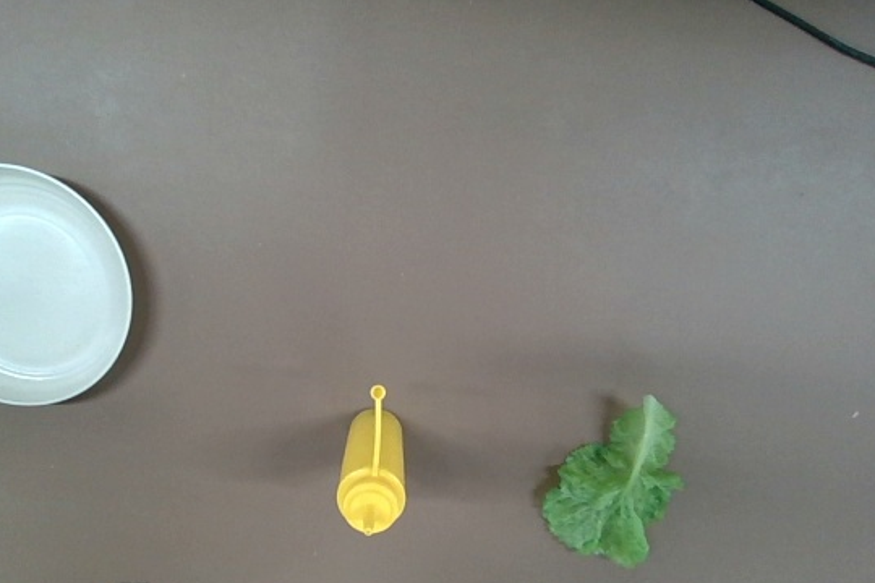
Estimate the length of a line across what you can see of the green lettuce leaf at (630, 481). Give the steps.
Physical size: about 10.2 cm
Edges: (572, 452), (668, 501)
Size in the image = sqrt((668 - 572)^2 + (501 - 452)^2) = 108 px
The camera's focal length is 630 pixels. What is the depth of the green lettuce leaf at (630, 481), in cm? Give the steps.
Distance = focal length * physical size / size in the image = 630 * 10.2 / 108 = 59.5 cm
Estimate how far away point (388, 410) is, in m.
0.564
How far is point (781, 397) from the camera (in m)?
0.560
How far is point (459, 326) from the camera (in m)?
0.544
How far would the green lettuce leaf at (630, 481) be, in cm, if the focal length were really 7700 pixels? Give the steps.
Distance = focal length * physical size / size in the image = 7700 * 10.2 / 108 = 727.2 cm
